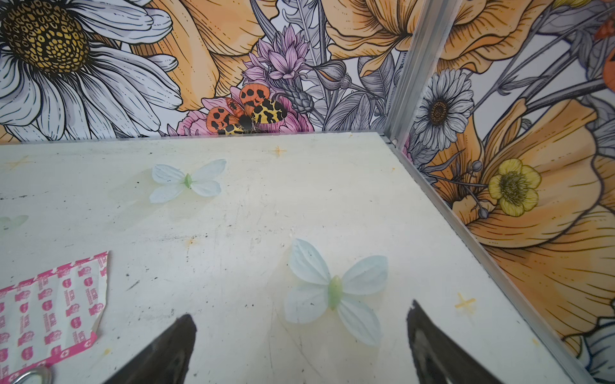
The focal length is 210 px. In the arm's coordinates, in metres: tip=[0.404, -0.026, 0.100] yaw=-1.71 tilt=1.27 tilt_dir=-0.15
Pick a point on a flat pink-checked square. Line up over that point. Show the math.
Flat pink-checked square: at (50, 299)
Spot straight below the gripper: (295, 370)
Error right in the image ≈ -0.213 m
Error up in the image ≈ 0.047 m
Image right, in the arm's axes = (cos(yaw), sin(yaw)) = (cos(-1.71), sin(-1.71)) = (-0.139, -0.990)
Image up, in the arm's axes = (-sin(yaw), cos(yaw)) = (0.990, -0.139)
Move = error right * image right + error up * image up = -0.213 * (-0.139, -0.990) + 0.047 * (0.990, -0.139) = (0.076, 0.204) m
Target = tip + move = (0.404, -0.026) + (0.076, 0.204) = (0.480, 0.178) m
Distance to move = sqrt(0.076^2 + 0.204^2) = 0.218 m
Lined up before moving (within 0.02 m)? 0.218 >= 0.02, so no
